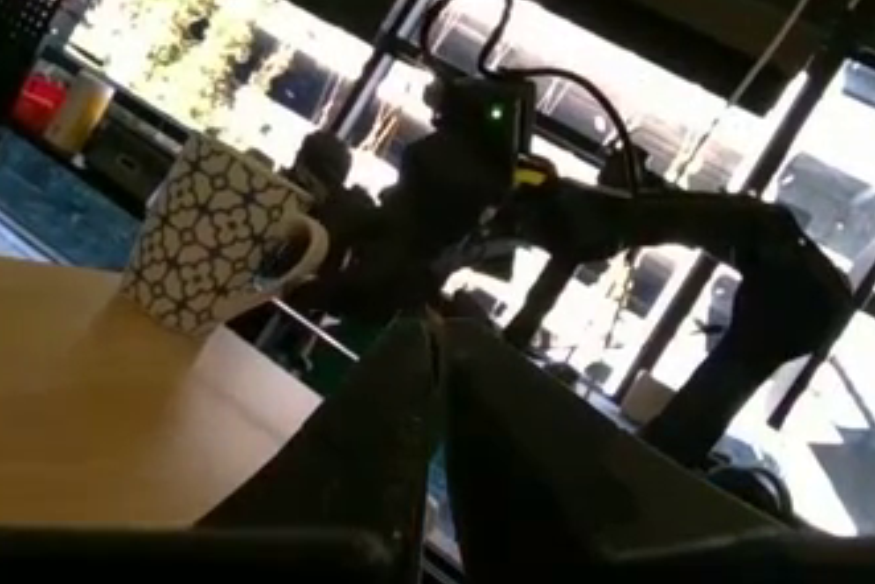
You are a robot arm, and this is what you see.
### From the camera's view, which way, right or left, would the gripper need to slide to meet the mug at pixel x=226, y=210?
Left.

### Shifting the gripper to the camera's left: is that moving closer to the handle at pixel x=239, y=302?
Yes.

